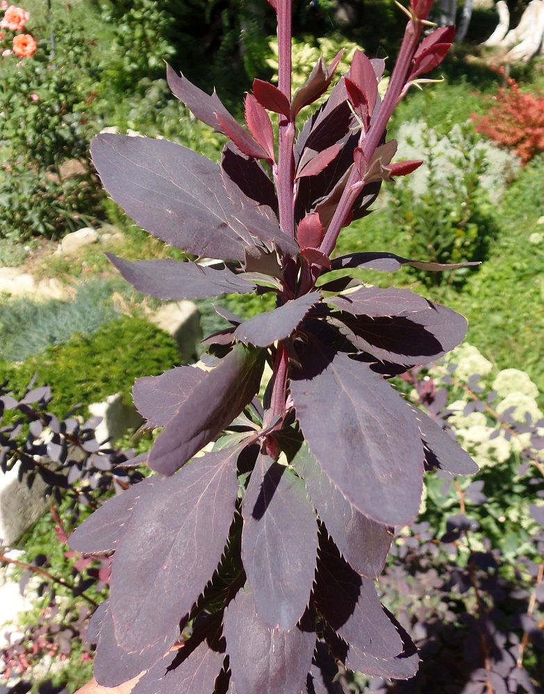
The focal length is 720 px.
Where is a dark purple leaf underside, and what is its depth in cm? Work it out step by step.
Position in the image: (171, 549)
Opposite edges: (124, 647), (221, 452)
Apparent size = √((221 - 124)² + (647 - 452)²) = 218 px
Physical size ≈ 5.8 cm
Distance = focal length × physical size / apparent size = 720 × 5.8 / 218 = 19.2 cm
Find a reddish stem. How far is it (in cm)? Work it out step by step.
Position in the image: (376, 132)
Opposite edges: (326, 253), (419, 22)
Apparent size = √((419 - 326)² + (253 - 22)²) = 249 px
Physical size ≈ 6.2 cm
Distance = focal length × physical size / apparent size = 720 × 6.2 / 249 = 17.9 cm
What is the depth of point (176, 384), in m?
0.202
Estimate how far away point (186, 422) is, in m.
0.176
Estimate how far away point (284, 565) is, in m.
0.192
